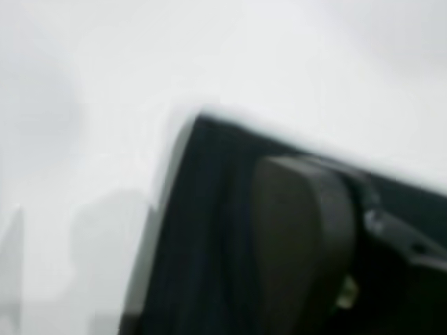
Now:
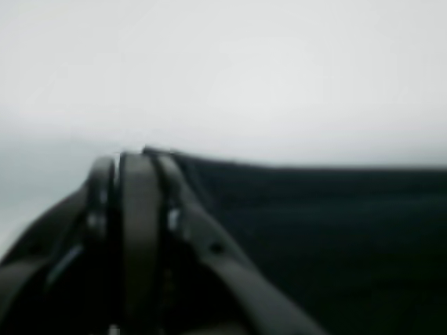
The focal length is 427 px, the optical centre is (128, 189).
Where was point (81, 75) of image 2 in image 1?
[68, 313]
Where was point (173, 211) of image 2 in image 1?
on the gripper
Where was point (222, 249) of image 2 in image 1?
on the gripper
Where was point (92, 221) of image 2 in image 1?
on the gripper
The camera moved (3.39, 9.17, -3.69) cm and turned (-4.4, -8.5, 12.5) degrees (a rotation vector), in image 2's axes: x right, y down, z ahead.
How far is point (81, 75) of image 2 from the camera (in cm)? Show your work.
In image 1: (68, 313)
Lens distortion: small
With the camera's turn undone = (68, 313) rotated by (4.4, 8.5, -12.5) degrees = (156, 281)
Shift in y = 281 − 75 = 206 px
Pixels from centre = 281 − 189 = 92 px
Depth = (focal length × move down − pixels from centre × move ahead) ÷ shift = (427 × 9.17 − 92 × (-3.69)) ÷ 206 = (3915.59 − (-339.48)) ÷ 206 = 4255.07 ÷ 206 = 20.7 cm
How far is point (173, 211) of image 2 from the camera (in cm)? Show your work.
In image 1: it moves with the camera, so can't triangulate
Depth ≈ 9.9 cm
